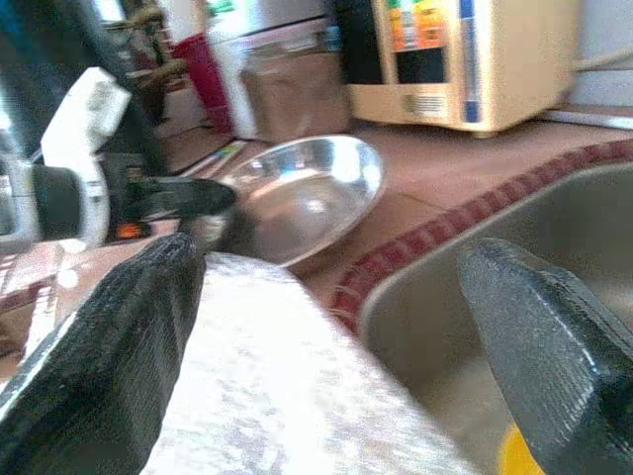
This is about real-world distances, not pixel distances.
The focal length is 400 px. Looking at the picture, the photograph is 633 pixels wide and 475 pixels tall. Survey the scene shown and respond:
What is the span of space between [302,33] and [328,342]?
1.361 ft

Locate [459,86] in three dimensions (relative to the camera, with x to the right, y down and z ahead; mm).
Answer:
(134, -132, 364)

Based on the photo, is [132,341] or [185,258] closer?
[132,341]

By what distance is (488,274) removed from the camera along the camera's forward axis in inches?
3.42

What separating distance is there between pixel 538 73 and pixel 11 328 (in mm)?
515

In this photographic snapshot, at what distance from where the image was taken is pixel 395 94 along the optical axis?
436mm

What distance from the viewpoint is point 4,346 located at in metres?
0.328

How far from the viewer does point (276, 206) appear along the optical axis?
0.348m

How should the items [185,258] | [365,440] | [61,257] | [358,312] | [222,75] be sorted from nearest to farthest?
[185,258] < [365,440] < [358,312] < [61,257] < [222,75]

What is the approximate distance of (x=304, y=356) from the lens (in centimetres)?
14.9

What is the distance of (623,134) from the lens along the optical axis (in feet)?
1.129

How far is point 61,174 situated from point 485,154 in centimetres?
34.5

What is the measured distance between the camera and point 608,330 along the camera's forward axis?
0.062m

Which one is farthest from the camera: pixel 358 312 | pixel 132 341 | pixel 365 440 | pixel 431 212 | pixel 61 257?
pixel 61 257

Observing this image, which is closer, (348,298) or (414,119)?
(348,298)

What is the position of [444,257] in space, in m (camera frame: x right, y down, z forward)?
(0.094, 0.020, 0.284)

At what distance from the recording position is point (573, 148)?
34.5 cm

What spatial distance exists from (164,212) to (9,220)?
90mm

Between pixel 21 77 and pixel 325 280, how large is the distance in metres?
0.381

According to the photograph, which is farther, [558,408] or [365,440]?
[365,440]

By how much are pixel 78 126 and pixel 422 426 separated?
0.264 metres

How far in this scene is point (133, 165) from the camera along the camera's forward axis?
271 millimetres

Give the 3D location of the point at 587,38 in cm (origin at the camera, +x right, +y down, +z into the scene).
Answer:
(28.0, -19.7, 40.3)
